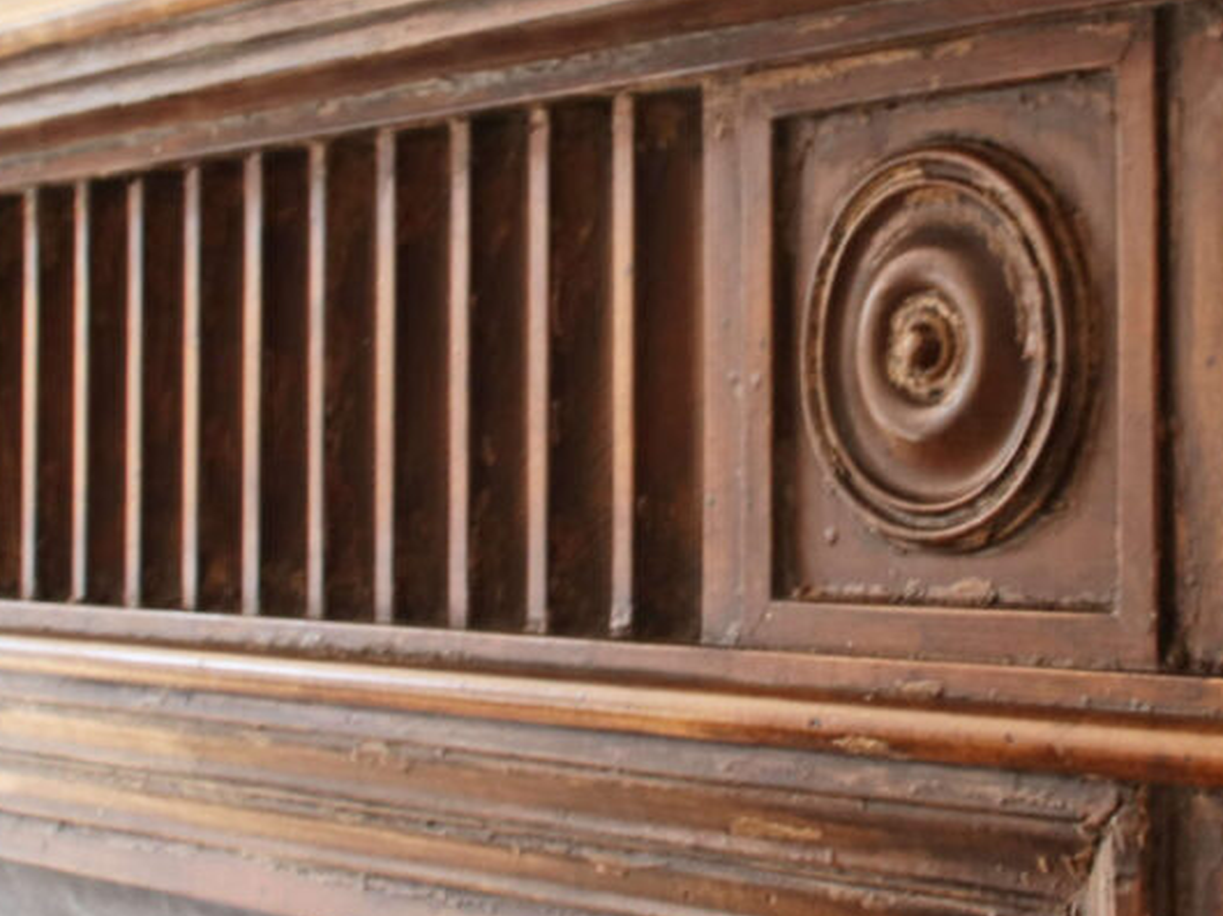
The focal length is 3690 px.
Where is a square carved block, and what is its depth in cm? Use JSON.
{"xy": [938, 349], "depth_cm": 100.6}
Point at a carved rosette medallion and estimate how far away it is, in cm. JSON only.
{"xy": [947, 349], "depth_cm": 100.3}
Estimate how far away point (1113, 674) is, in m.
0.949
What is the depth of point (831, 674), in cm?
102.5
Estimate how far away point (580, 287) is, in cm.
113.7
